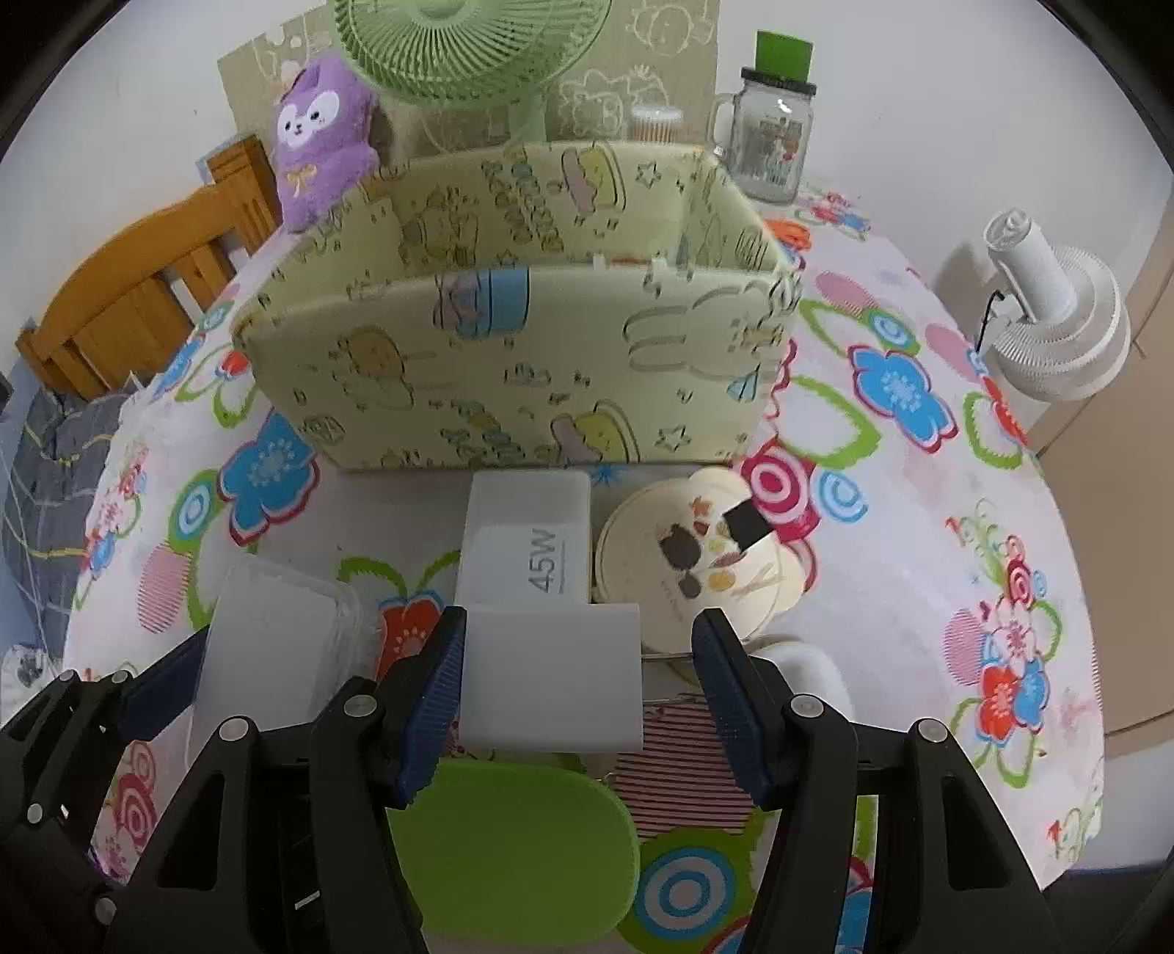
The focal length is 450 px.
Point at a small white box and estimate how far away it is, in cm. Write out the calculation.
Pixel: (527, 521)
Edges: (464, 538), (590, 538)
Apparent size = 590 − 464 = 126 px
Physical size ≈ 4.5 cm
Distance from the camera = focal length × physical size ÷ apparent size = 450 × 4.5 ÷ 126 = 16.1 cm
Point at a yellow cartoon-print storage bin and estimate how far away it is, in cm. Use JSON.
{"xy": [536, 303], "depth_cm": 11.7}
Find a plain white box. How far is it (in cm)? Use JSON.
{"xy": [552, 680], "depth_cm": 10.4}
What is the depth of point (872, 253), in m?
0.310
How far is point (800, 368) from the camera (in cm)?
22.9
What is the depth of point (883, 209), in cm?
44.4
